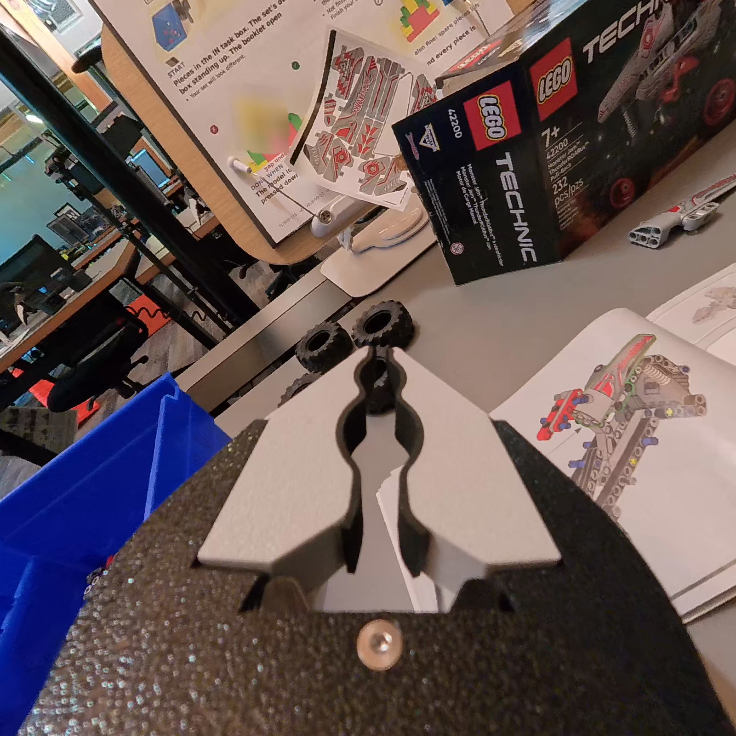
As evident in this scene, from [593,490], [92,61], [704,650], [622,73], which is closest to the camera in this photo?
[704,650]

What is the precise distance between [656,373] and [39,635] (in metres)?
0.449

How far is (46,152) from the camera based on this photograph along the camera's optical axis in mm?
5169

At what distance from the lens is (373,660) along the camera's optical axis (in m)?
0.048

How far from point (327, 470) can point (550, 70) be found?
10.67 inches

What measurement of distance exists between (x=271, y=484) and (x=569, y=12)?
0.298 metres

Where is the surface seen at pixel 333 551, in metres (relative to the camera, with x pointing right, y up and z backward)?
(-0.006, -0.035, -0.067)

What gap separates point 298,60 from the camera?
0.329 meters

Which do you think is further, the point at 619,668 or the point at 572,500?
the point at 572,500

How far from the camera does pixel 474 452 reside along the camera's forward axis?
85 mm

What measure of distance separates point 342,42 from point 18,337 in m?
1.796

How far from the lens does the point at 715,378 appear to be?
15.7 centimetres

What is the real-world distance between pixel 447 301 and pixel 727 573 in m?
0.262

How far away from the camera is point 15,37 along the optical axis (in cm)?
425.2

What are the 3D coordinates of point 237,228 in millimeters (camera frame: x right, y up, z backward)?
(-115, 122, -344)

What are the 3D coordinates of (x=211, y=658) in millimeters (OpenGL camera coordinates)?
(-20, -38, -47)

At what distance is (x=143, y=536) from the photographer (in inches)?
2.67

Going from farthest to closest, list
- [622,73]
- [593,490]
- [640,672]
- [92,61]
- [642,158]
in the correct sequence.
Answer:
[92,61], [642,158], [622,73], [593,490], [640,672]

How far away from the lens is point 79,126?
0.575 metres

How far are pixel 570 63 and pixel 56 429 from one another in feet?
9.542

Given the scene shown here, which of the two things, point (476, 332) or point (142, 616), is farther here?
point (476, 332)

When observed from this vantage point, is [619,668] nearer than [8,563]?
Yes

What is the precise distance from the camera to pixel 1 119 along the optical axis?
4.959 metres
